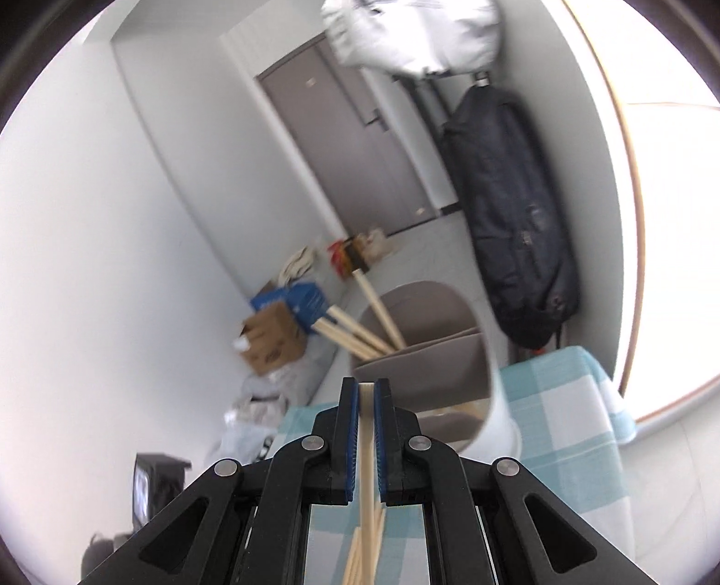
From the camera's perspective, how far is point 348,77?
1884mm

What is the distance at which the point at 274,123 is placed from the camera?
2159mm

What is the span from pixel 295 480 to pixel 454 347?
0.155m

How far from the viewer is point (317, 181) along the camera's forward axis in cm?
245.0

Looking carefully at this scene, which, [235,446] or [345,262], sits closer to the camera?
[235,446]

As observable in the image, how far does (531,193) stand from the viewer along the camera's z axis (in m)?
0.325

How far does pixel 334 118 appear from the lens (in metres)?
2.111

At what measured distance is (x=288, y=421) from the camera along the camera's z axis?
41.6 cm

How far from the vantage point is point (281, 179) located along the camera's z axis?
81.98 inches

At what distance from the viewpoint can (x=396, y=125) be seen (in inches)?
80.38

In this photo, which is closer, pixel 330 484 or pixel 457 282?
pixel 330 484

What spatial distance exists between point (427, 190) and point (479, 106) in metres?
2.085

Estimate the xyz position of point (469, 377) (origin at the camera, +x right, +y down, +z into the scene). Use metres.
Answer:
(0.083, 0.064, 0.196)

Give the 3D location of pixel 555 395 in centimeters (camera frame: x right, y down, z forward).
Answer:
(20.7, 10.6, 23.4)

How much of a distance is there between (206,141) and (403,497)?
195.6cm

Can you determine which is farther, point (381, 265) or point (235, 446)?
point (381, 265)

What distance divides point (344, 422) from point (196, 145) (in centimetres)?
185.3

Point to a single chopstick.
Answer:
[367,458]
